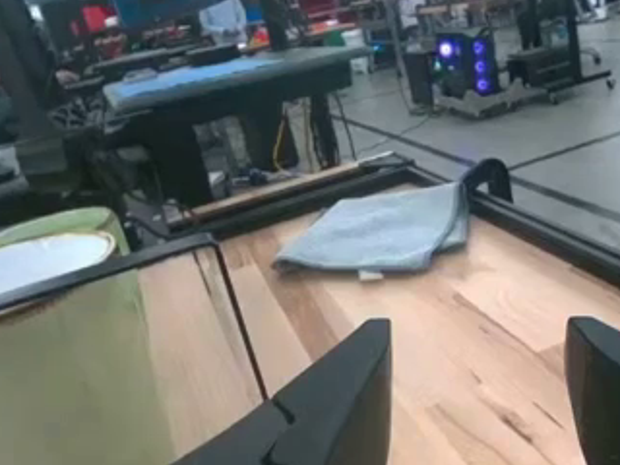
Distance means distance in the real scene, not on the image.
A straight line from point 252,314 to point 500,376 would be 24.9 centimetres long.
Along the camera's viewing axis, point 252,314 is 56.8 centimetres out.
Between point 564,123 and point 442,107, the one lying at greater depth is point 442,107.
